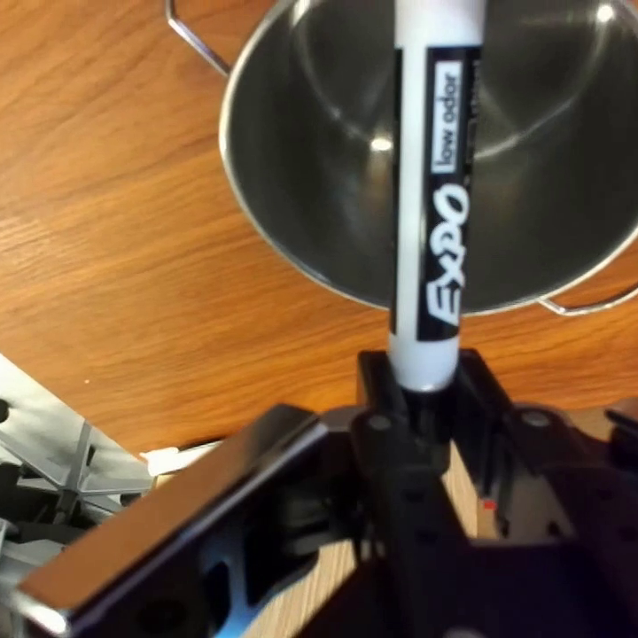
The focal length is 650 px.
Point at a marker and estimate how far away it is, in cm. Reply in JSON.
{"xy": [439, 29], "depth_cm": 11.6}
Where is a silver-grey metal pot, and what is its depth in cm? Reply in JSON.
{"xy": [580, 109], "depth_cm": 17.0}
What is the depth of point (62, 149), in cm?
25.3
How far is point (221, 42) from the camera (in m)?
0.207
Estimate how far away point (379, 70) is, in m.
0.194
